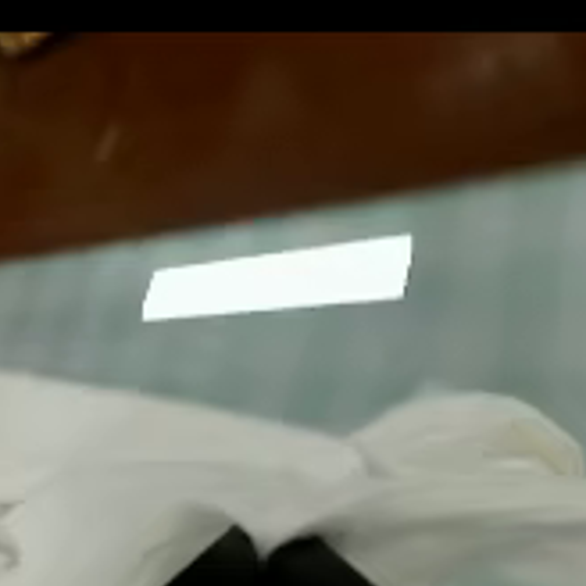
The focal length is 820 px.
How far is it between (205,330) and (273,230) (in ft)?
0.35

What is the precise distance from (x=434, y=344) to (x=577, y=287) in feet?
0.33

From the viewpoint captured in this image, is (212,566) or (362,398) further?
(362,398)

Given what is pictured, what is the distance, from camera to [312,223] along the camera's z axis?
2.304ft

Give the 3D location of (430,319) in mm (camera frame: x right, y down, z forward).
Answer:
(97, 19, 582)

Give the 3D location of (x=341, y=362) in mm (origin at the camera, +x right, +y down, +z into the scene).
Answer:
(36, 52, 607)

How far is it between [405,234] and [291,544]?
486mm

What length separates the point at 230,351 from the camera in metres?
0.68

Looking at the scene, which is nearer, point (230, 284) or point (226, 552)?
point (226, 552)

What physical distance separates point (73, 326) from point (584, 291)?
0.49 m

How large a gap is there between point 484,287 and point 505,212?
5.9 centimetres

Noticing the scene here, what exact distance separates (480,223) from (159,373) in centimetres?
29.9

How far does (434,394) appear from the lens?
0.55 m

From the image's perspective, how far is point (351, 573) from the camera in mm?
151

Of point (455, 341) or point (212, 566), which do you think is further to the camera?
point (455, 341)

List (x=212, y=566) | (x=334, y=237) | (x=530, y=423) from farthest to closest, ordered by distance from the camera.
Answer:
(x=334, y=237) → (x=530, y=423) → (x=212, y=566)

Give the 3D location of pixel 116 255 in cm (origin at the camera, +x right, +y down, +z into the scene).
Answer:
(-17.8, -3.8, 82.4)

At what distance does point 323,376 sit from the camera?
0.61 meters

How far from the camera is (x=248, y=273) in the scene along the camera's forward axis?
711 millimetres

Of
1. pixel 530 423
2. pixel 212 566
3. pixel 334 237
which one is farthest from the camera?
pixel 334 237

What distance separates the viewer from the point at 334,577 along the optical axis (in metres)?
0.15

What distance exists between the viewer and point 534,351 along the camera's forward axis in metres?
0.53

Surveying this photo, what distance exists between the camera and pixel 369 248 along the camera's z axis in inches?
25.58
